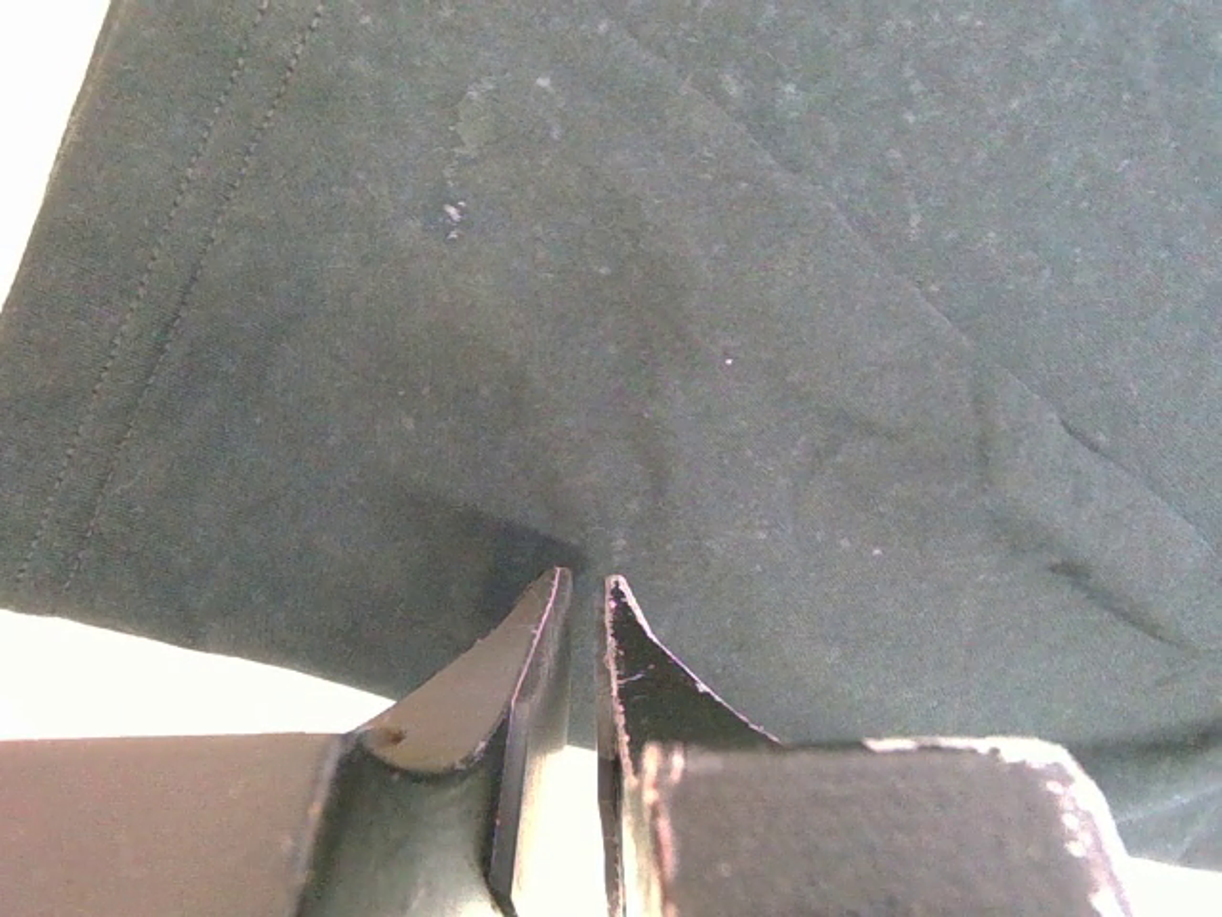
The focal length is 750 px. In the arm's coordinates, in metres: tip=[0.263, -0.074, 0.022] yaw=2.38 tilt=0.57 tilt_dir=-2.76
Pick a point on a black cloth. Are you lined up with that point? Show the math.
Black cloth: at (791, 314)
Spot straight below the gripper: (567, 557)
Error right in the image ≈ 0.049 m
Error up in the image ≈ 0.050 m
Image right, in the arm's axes = (cos(yaw), sin(yaw)) = (cos(2.38), sin(2.38)) = (-0.724, 0.690)
Image up, in the arm's axes = (-sin(yaw), cos(yaw)) = (-0.690, -0.724)
Move = error right * image right + error up * image up = 0.049 * (-0.724, 0.690) + 0.050 * (-0.690, -0.724) = (-0.070, -0.002) m
Goal = tip + move = (0.263, -0.074) + (-0.070, -0.002) = (0.193, -0.076) m
Distance to move = sqrt((-0.070)^2 + (-0.002)^2) = 0.070 m
Lined up (within 0.02 m)? 0.070 >= 0.02, so no
